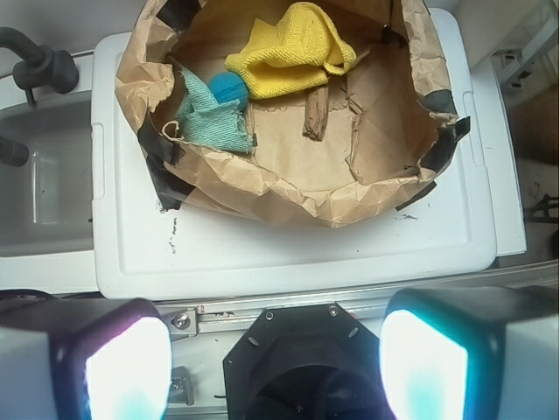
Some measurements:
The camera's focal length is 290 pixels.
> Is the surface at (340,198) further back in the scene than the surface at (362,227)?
No.
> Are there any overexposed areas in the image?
Yes, there are glowing, overexposed patches at the lower left and lower right.
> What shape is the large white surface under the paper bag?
Rectangular with rounded corners
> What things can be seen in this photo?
Paper bag, yellow cloth, teal cloth, blue object, brown wood-like piece, white board, sink, faucet, gripper
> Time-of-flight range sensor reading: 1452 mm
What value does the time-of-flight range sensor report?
1452 mm
